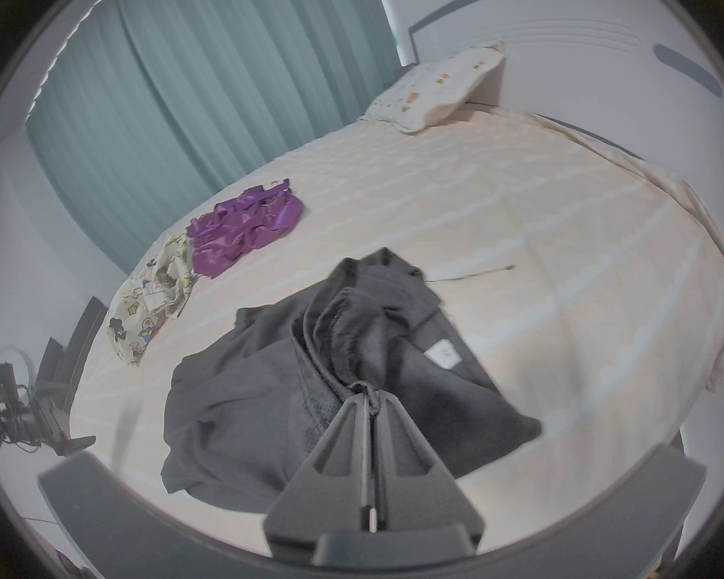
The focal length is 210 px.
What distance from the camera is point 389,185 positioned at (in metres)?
0.33

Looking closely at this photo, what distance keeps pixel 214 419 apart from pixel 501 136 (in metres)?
0.68

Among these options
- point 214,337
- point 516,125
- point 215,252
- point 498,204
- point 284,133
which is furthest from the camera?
point 284,133

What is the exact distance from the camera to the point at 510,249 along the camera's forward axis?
0.579 feet

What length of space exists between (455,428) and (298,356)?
107 mm

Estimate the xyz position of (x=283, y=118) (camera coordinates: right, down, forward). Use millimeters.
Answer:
(-538, -1157, 1105)

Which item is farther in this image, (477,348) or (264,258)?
(264,258)

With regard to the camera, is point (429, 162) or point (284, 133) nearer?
point (429, 162)

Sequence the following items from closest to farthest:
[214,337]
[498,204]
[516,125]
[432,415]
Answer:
[432,415]
[498,204]
[214,337]
[516,125]

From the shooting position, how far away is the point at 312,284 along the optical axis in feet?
0.78

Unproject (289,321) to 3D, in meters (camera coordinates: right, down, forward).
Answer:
(-0.066, 0.029, 0.183)

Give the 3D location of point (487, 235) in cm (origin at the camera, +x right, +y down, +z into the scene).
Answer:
(13.5, -5.8, 19.7)

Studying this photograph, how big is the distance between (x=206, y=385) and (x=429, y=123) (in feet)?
2.42

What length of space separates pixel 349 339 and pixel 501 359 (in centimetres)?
10.9

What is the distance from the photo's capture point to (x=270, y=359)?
151 millimetres

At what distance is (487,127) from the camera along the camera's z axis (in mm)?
409

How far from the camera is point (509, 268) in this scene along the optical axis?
0.544 feet

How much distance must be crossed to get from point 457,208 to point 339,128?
57.77 inches

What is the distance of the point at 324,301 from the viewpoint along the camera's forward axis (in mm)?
158

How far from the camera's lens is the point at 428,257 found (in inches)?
8.13

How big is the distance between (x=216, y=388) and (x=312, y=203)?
1.143ft

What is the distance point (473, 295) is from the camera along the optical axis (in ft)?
0.54

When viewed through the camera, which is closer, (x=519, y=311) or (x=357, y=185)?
(x=519, y=311)
